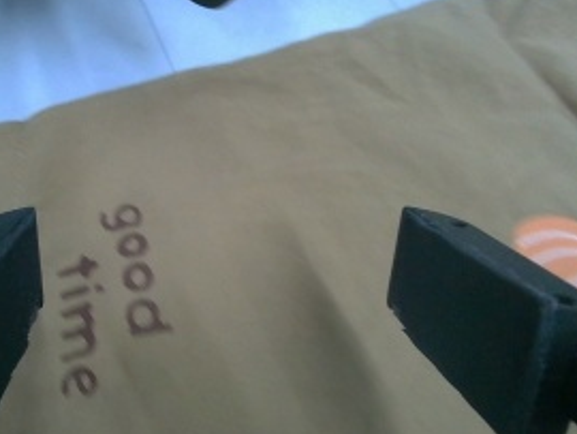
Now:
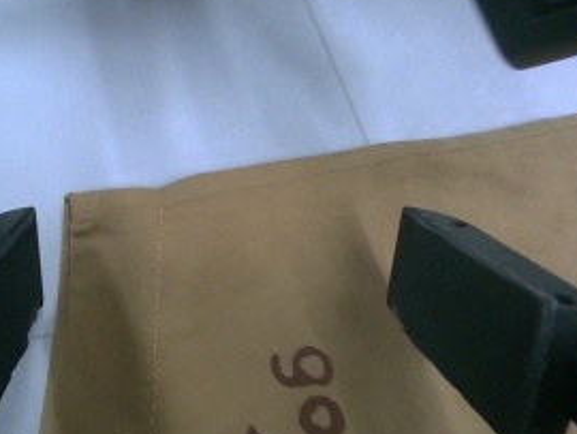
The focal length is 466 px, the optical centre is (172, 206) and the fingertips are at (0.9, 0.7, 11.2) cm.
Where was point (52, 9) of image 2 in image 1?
out of view
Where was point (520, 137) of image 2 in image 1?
[275, 54]
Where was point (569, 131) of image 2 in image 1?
[305, 46]
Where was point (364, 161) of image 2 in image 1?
[170, 84]
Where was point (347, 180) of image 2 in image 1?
[158, 97]
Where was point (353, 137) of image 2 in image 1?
[163, 68]
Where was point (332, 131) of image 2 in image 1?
[147, 66]
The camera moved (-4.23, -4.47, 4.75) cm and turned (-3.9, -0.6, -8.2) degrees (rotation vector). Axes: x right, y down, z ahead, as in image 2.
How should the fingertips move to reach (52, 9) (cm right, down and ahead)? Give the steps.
Same point in image 1: out of view, so can't triangulate
Estimated depth ≈ 14.2 cm
Right of the camera = (x - centre x) · depth / focal length = (52 - 172) · 14.2 / 466 = -3.7 cm
Down from the camera = (y - centre y) · depth / focal length = (9 - 206) · 14.2 / 466 = -6.0 cm
From the fingertips = (right, down, depth) - fingertips = (-3.7, -6.0, 14.2) - (0.9, 0.7, 11.2) = (-4.6, -6.7, 3.0) cm
Between the fingers? no
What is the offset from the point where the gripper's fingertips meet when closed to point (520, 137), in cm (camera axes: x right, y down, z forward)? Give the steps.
Same point in image 1: (275, 54)
Lens distortion: small
Corrected for the turn = (275, 54) rotated by (3.9, 0.6, 8.2) degrees = (306, 35)
Parallax in x = 306 - 520 = -214 px
Pixels from centre = 306 - 172 = 134 px
Depth = (focal length · move right - pixels from centre · move ahead) / parallax = (466 · (-4.23) - 134 · 4.75) / (-214) = (-1971.18 - 636.5) / (-214) = -2607.68 / (-214) = 12.2 cm
Right of the camera = (x - centre x) · depth / focal length = (520 - 172) · 12.2 / 466 = 9.1 cm
Down from the camera = (y - centre y) · depth / focal length = (137 - 206) · 12.2 / 466 = -1.8 cm
From the fingertips = (right, down, depth) - fingertips = (9.1, -1.8, 12.2) - (0.9, 0.7, 11.2) = (8.2, -2.5, 1.0) cm
Between the fingers? no
